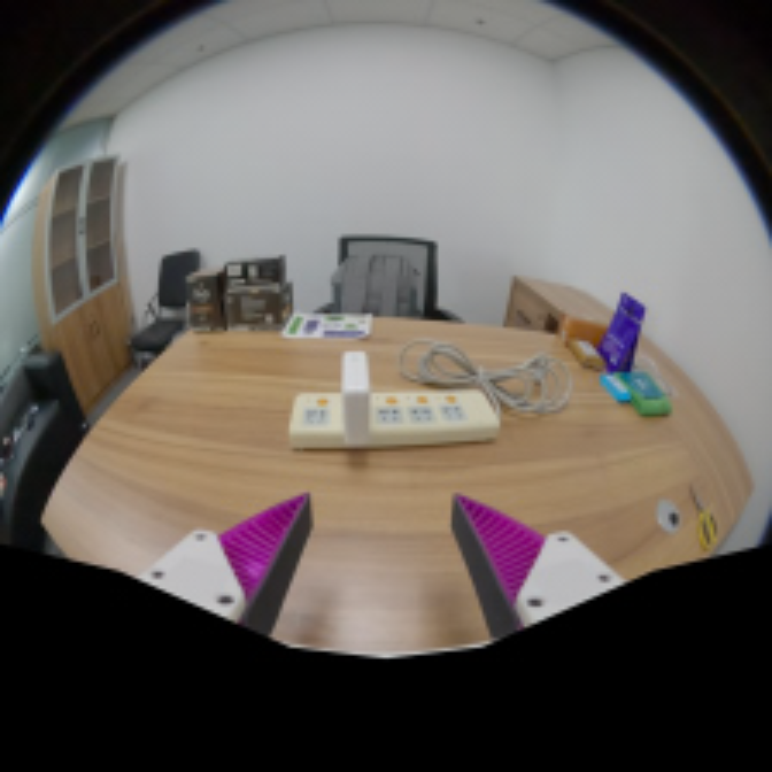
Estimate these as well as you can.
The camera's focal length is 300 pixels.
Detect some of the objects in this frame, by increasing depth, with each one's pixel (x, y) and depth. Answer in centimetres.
1. white plug adapter: [353, 363], 32.1 cm
2. white power strip: [318, 418], 36.1 cm
3. coiled white cable: [549, 387], 51.2 cm
4. purple snack bag: [618, 346], 55.6 cm
5. black cardboard box: [253, 270], 56.5 cm
6. black cardboard box: [205, 291], 57.0 cm
7. black cardboard box: [270, 305], 60.7 cm
8. gray backpack: [363, 284], 106.3 cm
9. wooden cabinet: [539, 305], 111.4 cm
10. black office chair: [422, 256], 118.0 cm
11. black office chair: [174, 270], 152.1 cm

